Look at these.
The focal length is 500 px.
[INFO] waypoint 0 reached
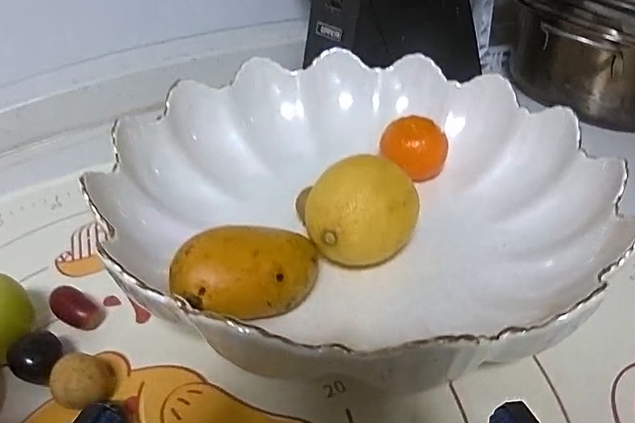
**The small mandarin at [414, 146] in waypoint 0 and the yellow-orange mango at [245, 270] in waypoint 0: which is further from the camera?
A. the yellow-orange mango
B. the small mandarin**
B

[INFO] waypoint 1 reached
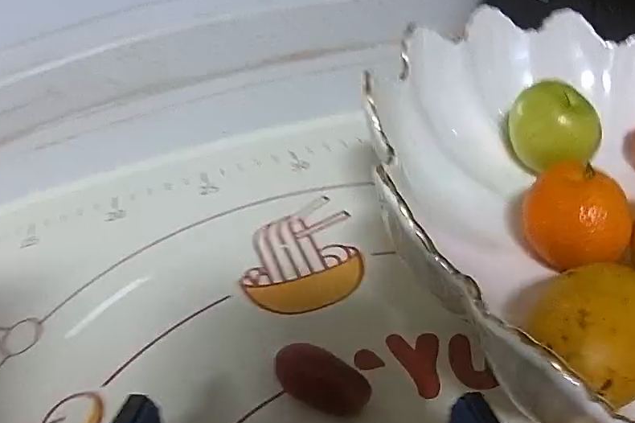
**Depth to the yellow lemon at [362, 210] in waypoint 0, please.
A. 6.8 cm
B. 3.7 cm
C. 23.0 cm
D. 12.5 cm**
C

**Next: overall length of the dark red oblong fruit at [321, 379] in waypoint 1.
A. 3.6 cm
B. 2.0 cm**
A

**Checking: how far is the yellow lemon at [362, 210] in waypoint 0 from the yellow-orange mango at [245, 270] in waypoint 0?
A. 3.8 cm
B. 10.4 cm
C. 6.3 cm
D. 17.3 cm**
C

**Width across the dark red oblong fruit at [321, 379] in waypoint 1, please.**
2.0 cm

